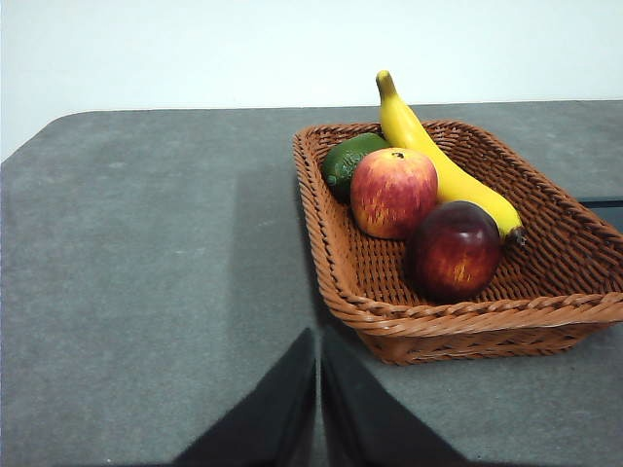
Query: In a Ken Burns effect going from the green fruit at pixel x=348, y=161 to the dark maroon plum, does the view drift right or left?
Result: right
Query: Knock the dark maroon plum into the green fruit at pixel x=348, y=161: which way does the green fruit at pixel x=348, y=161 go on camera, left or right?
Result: left
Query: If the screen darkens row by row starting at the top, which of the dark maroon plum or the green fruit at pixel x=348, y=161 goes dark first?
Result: the green fruit
